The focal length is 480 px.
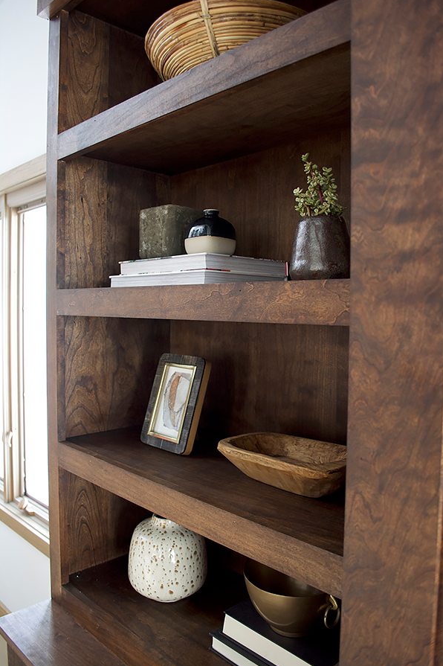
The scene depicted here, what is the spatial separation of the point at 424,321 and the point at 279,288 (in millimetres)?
218

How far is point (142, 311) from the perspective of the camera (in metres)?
0.91

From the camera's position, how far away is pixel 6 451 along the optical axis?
2.21 m

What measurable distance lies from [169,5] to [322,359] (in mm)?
879

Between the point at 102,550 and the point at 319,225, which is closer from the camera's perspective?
the point at 319,225

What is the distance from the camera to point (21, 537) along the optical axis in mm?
2123

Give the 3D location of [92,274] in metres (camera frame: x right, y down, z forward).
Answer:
(-0.32, -0.15, 1.20)

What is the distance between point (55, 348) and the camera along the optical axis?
1144mm

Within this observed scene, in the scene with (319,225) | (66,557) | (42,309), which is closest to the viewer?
(319,225)

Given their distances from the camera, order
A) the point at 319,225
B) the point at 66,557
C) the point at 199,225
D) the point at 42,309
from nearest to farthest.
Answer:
the point at 319,225 < the point at 199,225 < the point at 66,557 < the point at 42,309

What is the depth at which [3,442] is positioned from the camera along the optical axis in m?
2.24

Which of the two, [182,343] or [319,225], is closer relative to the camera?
[319,225]

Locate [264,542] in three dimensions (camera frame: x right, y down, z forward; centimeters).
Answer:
(6, 30, 69)

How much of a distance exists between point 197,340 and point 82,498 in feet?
1.62

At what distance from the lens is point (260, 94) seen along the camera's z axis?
30.3 inches

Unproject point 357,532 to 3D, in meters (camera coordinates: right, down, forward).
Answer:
(0.16, 0.23, 0.56)

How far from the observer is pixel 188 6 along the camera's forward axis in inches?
31.8

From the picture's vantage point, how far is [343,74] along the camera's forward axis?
70cm

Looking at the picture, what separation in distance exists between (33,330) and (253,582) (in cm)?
160

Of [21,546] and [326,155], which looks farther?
[21,546]

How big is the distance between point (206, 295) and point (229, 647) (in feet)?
2.14

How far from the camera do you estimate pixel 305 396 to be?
103 centimetres

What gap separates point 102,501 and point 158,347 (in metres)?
0.44
